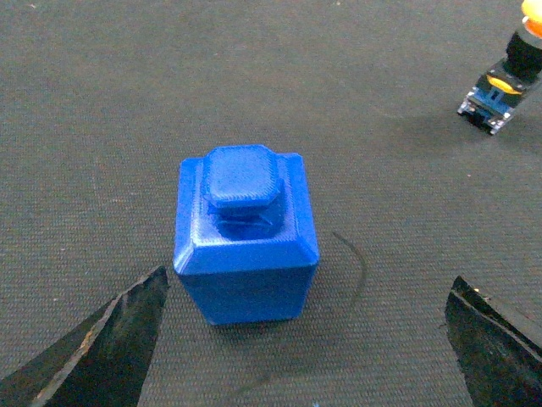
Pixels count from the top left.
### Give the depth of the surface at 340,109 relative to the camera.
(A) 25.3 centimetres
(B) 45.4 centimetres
A

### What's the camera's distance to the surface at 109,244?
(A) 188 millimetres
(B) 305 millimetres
A

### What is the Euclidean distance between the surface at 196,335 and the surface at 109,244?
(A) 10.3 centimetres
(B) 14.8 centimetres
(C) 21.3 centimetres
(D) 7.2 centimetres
D

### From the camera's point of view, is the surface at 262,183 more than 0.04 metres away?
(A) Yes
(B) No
A

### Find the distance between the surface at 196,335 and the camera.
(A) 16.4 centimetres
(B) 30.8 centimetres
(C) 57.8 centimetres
A

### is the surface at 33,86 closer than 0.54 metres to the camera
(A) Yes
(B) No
A

